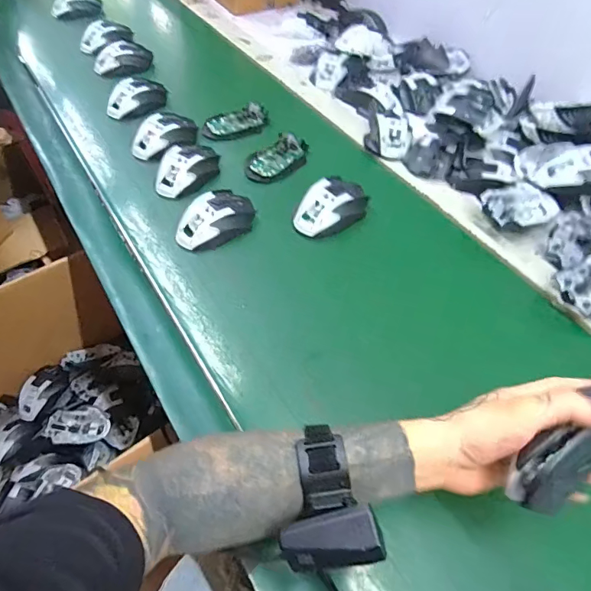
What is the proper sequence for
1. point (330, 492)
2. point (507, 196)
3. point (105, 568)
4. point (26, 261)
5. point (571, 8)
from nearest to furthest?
point (105, 568) < point (330, 492) < point (507, 196) < point (571, 8) < point (26, 261)

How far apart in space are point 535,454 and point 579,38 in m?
0.736

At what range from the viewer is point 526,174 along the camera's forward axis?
658mm

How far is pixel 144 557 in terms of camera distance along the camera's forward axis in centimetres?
26.5

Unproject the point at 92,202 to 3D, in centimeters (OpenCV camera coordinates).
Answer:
(-29.8, -13.5, 63.4)

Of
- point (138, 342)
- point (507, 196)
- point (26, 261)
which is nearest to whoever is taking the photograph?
point (138, 342)

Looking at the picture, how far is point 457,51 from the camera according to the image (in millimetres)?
851

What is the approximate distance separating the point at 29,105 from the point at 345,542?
0.865m

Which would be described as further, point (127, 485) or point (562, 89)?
point (562, 89)

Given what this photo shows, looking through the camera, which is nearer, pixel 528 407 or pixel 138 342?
pixel 528 407

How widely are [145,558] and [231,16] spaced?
3.737 feet

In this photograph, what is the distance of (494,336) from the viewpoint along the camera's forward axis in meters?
0.708

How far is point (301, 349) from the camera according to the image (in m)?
0.782

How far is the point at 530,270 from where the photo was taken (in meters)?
0.585

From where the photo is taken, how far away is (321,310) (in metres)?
0.777

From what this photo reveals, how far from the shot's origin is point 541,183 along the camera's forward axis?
0.652 meters

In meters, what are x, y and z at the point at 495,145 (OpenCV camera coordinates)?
(0.300, -0.224, 0.699)

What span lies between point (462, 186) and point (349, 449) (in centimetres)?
47.9

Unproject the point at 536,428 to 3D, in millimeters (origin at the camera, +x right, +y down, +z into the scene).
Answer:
(164, 92, 313)

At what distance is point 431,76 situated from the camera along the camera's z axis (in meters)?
0.834

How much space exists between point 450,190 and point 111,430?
746mm

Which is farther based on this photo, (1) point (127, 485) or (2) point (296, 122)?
(2) point (296, 122)

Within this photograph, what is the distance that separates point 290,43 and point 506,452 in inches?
35.66
